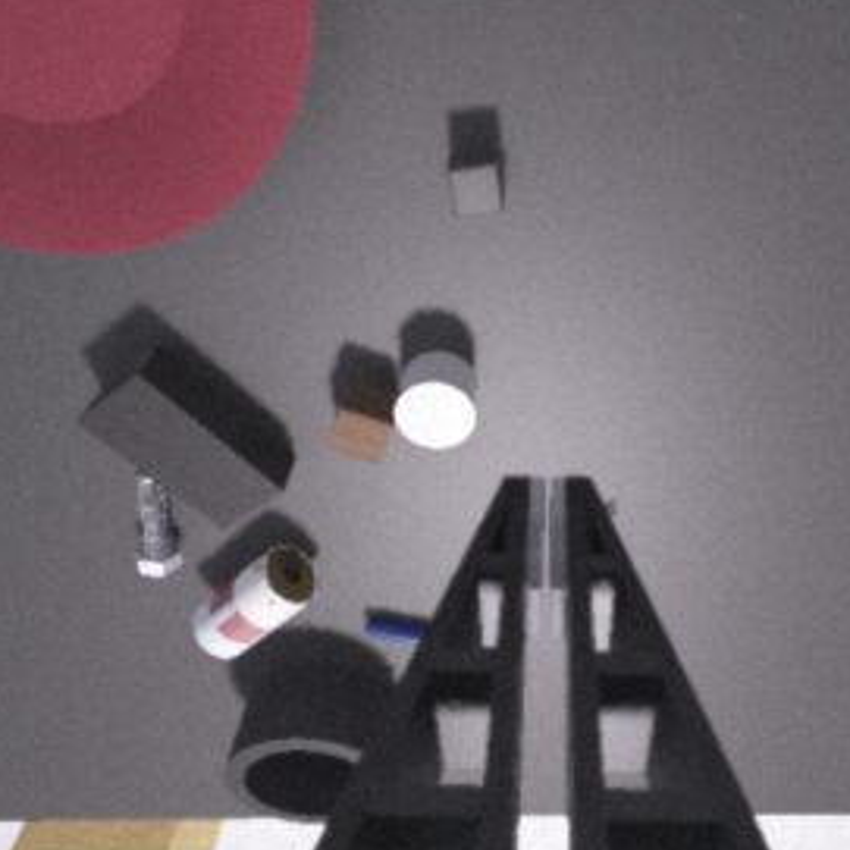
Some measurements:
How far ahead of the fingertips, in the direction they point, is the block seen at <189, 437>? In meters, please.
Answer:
0.168 m
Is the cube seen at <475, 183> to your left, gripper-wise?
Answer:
yes
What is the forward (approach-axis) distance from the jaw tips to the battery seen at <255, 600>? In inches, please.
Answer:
6.4 in
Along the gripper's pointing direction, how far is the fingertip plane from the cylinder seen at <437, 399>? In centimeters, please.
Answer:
17.2 cm
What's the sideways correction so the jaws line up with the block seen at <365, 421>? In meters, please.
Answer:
left: 0.077 m
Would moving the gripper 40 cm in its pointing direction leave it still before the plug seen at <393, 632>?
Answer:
no
